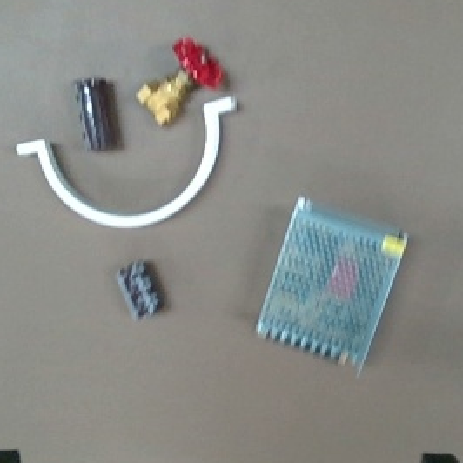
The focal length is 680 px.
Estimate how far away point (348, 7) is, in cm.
58.7
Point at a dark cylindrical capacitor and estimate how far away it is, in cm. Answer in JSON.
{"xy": [93, 93], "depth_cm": 58.3}
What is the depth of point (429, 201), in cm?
60.7
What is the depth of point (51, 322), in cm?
64.4
